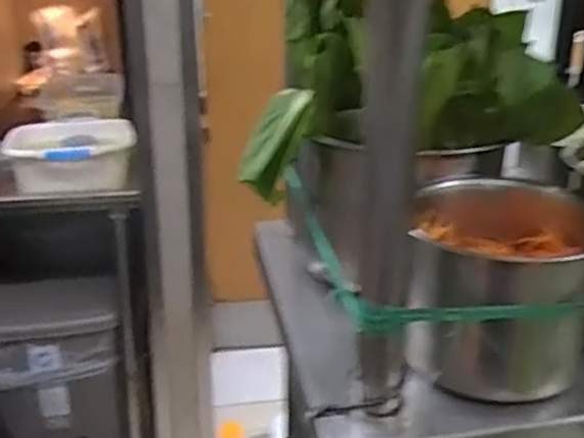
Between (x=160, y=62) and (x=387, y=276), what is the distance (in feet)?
4.634

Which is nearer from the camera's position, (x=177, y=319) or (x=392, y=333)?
(x=392, y=333)

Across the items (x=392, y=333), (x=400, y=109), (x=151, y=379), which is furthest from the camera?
(x=151, y=379)

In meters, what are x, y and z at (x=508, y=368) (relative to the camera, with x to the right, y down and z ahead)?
(0.118, 0.082, 0.378)

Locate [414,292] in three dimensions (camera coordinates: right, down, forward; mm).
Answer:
(65, 39, 371)

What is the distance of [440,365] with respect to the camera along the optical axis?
0.378 meters

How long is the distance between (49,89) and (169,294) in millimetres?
911

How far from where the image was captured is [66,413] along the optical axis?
6.492 ft

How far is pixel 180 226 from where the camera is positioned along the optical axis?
1.769 metres

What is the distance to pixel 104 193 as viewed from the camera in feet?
6.260

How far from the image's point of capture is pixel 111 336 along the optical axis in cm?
191.0

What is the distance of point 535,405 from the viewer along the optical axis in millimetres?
378

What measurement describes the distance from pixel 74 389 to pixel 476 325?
69.80 inches

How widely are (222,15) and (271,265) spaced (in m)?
1.579

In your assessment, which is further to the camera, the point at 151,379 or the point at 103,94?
the point at 103,94

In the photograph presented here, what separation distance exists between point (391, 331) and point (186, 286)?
153.2 centimetres

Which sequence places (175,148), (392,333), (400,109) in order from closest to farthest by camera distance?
(400,109) < (392,333) < (175,148)

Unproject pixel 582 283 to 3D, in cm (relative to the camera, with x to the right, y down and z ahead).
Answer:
(14.8, 3.3, 35.1)

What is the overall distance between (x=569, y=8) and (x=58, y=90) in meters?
1.758

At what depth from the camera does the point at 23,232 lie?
6.290 feet

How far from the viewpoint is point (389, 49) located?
0.298 metres

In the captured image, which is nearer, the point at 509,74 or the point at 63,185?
the point at 509,74

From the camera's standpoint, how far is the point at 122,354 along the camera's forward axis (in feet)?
6.337
